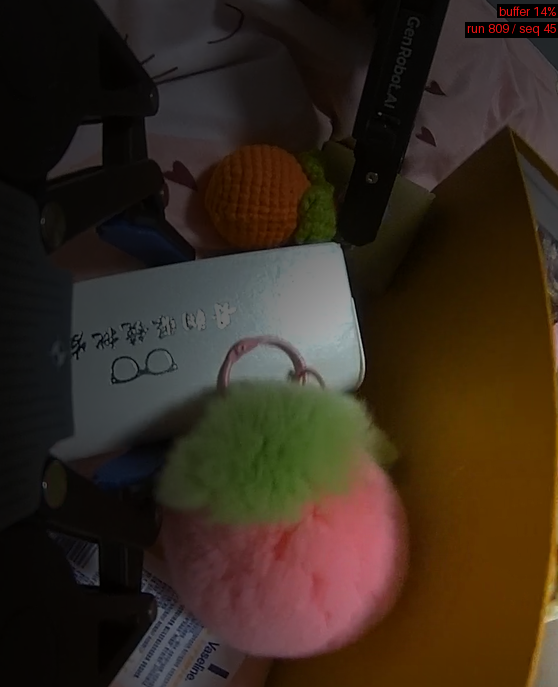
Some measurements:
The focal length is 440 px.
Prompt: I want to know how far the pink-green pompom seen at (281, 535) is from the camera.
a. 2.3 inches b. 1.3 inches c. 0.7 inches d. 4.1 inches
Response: d

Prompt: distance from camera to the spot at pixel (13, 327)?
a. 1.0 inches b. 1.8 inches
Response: b

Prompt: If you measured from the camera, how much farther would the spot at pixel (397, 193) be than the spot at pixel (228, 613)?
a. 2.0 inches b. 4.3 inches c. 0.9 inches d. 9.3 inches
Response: b

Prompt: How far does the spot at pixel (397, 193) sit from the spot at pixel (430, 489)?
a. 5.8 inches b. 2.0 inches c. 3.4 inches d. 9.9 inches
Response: a

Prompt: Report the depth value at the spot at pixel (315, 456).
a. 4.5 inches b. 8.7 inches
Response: a

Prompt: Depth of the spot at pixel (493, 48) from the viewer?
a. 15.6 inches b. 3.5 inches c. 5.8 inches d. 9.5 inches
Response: d

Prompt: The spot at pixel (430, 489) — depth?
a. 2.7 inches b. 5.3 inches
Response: b

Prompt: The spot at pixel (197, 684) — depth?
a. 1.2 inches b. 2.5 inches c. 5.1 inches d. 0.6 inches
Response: c

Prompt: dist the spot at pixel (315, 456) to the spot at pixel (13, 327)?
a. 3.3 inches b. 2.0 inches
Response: a

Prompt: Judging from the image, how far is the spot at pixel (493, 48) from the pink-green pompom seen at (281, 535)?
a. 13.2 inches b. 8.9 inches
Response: a

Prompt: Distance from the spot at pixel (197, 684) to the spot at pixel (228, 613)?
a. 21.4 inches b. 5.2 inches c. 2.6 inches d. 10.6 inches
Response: c

